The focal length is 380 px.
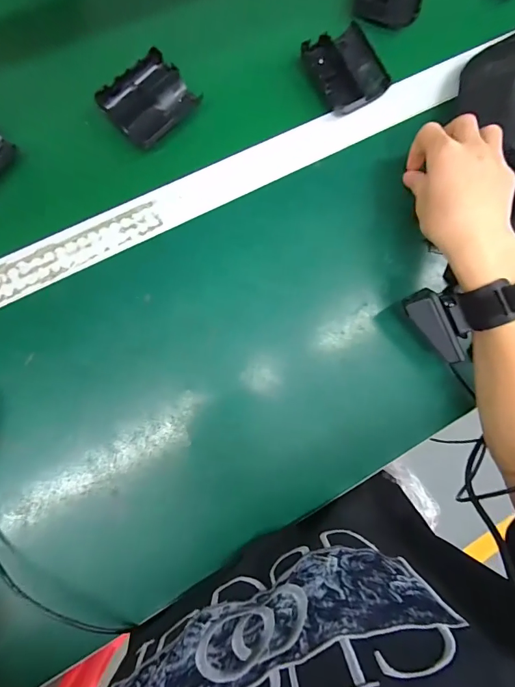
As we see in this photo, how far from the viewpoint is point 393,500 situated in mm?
429

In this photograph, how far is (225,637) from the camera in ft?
0.754

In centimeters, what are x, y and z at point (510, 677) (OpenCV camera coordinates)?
(11.3, 14.9, 17.0)

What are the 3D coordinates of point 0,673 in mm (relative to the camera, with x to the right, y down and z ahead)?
(-205, 262, 304)

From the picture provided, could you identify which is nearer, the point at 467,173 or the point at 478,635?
the point at 478,635

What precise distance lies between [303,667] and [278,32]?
1.929 ft

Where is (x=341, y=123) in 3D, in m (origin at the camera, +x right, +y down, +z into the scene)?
(0.089, -0.232, 0.402)

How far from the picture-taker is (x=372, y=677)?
0.176 m

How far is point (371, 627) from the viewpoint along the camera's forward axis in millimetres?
200

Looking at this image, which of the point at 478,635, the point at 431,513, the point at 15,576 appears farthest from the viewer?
the point at 431,513

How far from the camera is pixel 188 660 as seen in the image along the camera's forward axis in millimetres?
224

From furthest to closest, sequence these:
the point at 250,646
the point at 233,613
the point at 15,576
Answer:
the point at 15,576 > the point at 233,613 > the point at 250,646

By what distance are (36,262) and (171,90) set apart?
0.210 m

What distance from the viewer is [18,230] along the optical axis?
37.4 cm

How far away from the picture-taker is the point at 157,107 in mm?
370

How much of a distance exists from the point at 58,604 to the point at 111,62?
0.507m

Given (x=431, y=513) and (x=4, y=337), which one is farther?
(x=431, y=513)

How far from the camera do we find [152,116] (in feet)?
1.216

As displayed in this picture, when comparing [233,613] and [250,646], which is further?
[233,613]

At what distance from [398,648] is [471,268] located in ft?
0.868

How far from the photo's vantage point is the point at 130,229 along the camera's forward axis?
364mm

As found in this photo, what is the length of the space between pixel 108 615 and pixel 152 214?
35.6 cm

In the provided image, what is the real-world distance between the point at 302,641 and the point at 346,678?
0.031 meters
